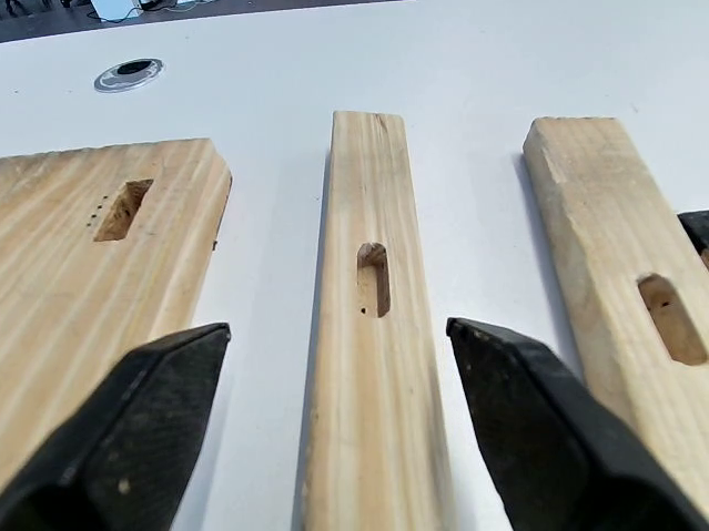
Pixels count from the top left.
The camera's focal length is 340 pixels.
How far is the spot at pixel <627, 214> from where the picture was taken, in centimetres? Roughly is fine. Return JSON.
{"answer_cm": 14}
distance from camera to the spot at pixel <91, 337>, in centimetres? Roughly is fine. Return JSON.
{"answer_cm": 11}
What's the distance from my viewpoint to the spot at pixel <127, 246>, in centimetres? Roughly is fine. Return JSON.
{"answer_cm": 14}
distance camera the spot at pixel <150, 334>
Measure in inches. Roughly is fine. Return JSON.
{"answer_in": 4}
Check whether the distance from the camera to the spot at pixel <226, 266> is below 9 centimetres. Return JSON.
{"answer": false}
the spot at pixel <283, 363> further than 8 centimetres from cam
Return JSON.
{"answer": true}
